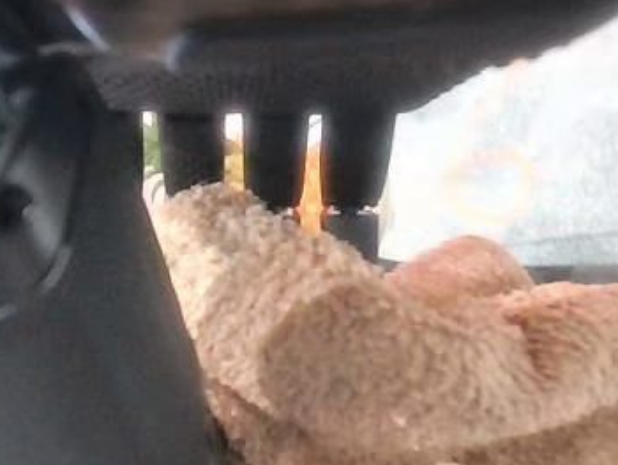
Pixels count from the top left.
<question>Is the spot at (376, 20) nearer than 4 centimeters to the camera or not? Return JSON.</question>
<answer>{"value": false}</answer>
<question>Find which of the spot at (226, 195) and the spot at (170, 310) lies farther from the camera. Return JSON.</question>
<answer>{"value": "spot at (226, 195)"}</answer>
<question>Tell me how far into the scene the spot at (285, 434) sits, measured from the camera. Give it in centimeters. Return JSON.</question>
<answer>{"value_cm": 8.2}</answer>
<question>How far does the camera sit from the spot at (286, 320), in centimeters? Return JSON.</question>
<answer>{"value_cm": 7.8}</answer>
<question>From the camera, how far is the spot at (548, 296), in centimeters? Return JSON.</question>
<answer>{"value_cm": 9.6}</answer>
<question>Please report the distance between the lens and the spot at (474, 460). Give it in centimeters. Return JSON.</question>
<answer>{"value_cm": 8.7}</answer>
